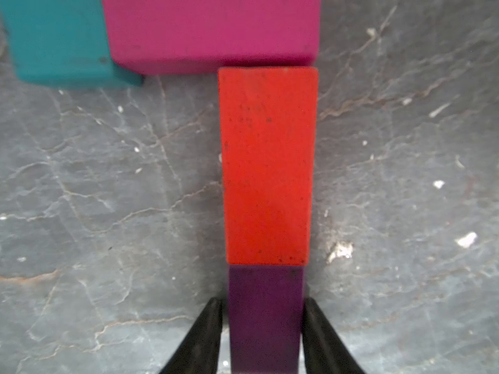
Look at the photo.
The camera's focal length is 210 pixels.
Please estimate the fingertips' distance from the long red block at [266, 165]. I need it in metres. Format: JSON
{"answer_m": 0.064}
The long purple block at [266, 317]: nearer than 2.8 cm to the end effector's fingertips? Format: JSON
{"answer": true}
